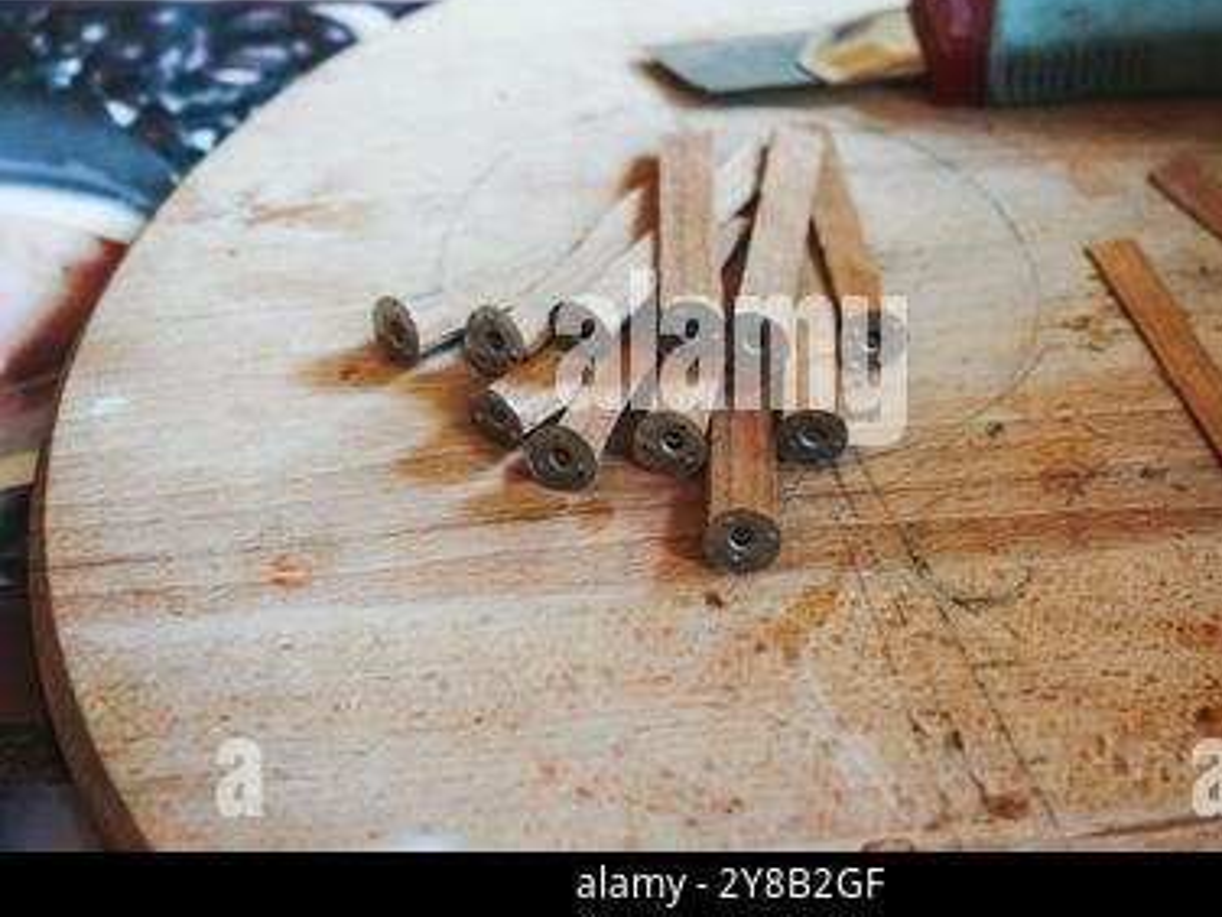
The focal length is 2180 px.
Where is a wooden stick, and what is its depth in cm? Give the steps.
Pixel: (583, 271)
Opposite edges: (466, 356), (755, 147)
Apparent size = sqrt((755 - 466)^2 + (356 - 147)^2) = 357 px
True size ≈ 7.5 cm
Distance = focal length * true size / apparent size = 2180 * 7.5 / 357 = 45.8 cm
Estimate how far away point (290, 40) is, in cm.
58.9
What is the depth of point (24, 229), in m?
0.52
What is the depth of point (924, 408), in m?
0.47
